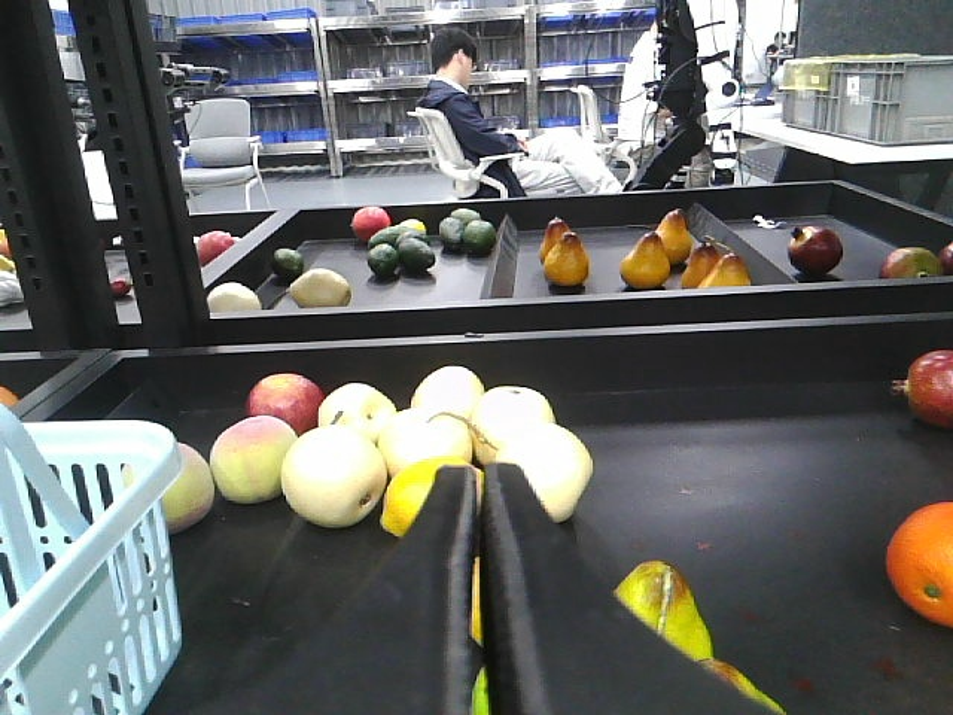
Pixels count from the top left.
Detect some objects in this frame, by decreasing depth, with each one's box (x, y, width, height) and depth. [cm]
1. gray plastic crate: [782, 55, 171, 89]; 198.3 cm
2. red apple: [351, 206, 41, 37]; 151.3 cm
3. red apple: [197, 231, 40, 36]; 137.5 cm
4. yellow orange pear: [539, 217, 33, 47]; 123.8 cm
5. yellow orange pear: [655, 209, 40, 56]; 122.8 cm
6. yellow orange pear: [544, 231, 46, 56]; 116.5 cm
7. yellow orange pear: [619, 231, 51, 58]; 113.8 cm
8. red apple: [788, 226, 55, 51]; 113.1 cm
9. yellow orange pear: [681, 241, 40, 48]; 104.5 cm
10. red apple: [880, 247, 63, 32]; 101.4 cm
11. yellow orange pear: [698, 253, 54, 34]; 99.0 cm
12. red apple: [246, 372, 79, 63]; 72.6 cm
13. orange fruit: [886, 502, 67, 125]; 46.5 cm
14. white plastic basket: [0, 407, 182, 308]; 37.5 cm

